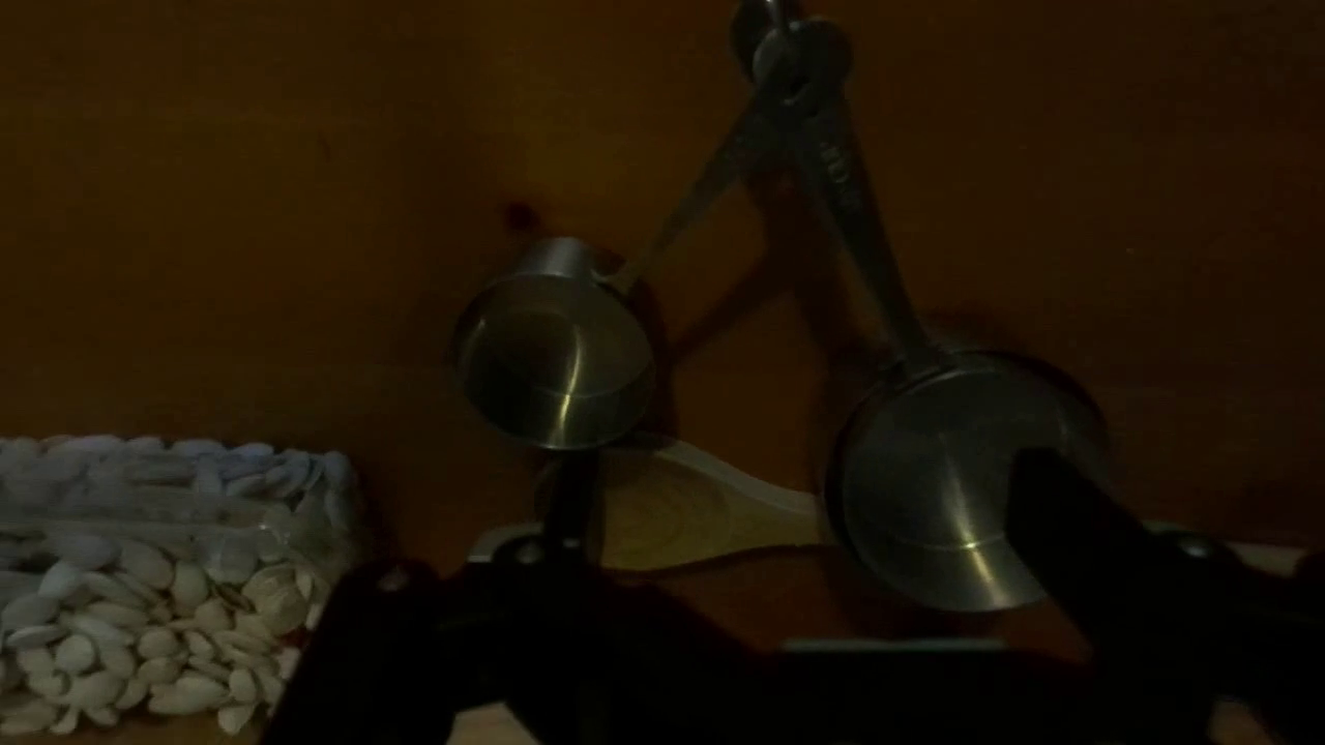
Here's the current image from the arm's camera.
Query: Measured from the camera's view, what's the offset of the wooden spoon at (713,512) from the larger cup at (933,486) in left/right, up/down and forward/back?
Options: 6.0 cm to the left / 1.8 cm down / 5.8 cm forward | 6.0 cm to the right / 1.8 cm down / 5.8 cm forward
Result: 6.0 cm to the left / 1.8 cm down / 5.8 cm forward
Query: Pretend the robot grabs the larger cup at (933,486) and brings it to the smaller cup at (555,363). Does the gripper carry it left or right in the frame?
Options: right | left
Result: left
Query: In the image, to move the smaller cup at (555,363) to the larger cup at (933,486), is the direction down or up?
Options: down | up
Result: down
Query: Quick check: is the smaller cup at (555,363) less than 10 cm wide?
Options: Yes | No
Result: Yes
